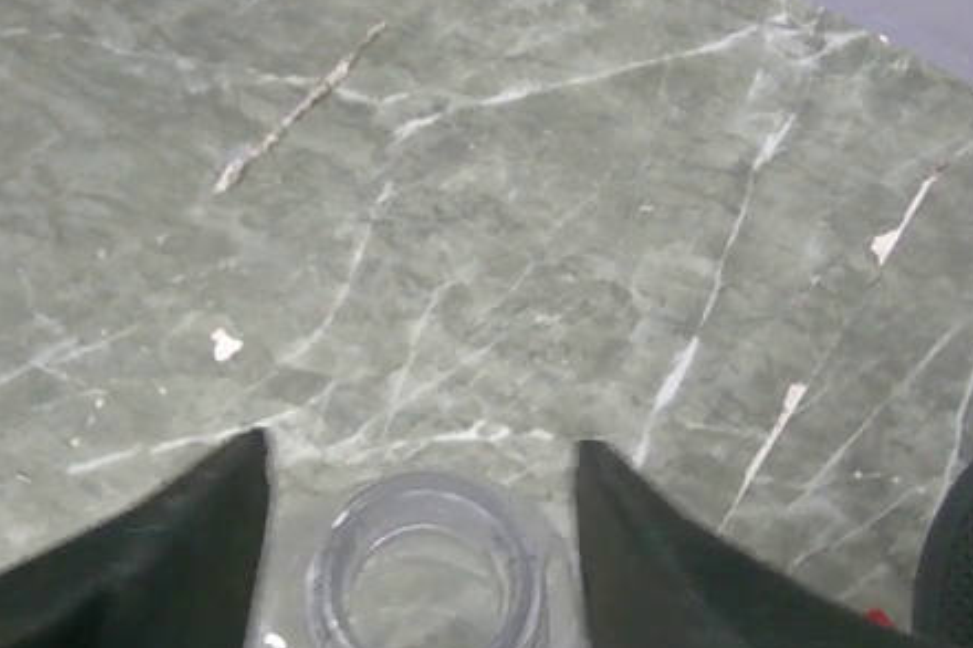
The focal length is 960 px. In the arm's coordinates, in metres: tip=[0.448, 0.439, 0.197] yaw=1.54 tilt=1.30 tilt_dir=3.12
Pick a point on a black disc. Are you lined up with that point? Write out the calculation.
Black disc: at (967, 558)
Going straight down, the gripper lands at: (453, 626)
Error right in the picture ≈ 0.168 m
Error up in the picture ≈ 0.020 m
Picture right, in the arm's axes = (cos(yaw), sin(yaw)) = (cos(1.54), sin(1.54)) = (0.031, 1.000)
Picture up, in the arm's axes = (-sin(yaw), cos(yaw)) = (-1.000, 0.031)
Move = error right · picture right + error up · picture up = 0.168 · (0.031, 1.000) + 0.020 · (-1.000, 0.031) = (-0.015, 0.169) m
Goal = tip + move = (0.448, 0.439) + (-0.015, 0.169) = (0.433, 0.608) m
Distance to move = √((-0.015)² + 0.169²) = 0.170 m
Lined up (within 0.02 m)? 0.170 ≥ 0.02, so no
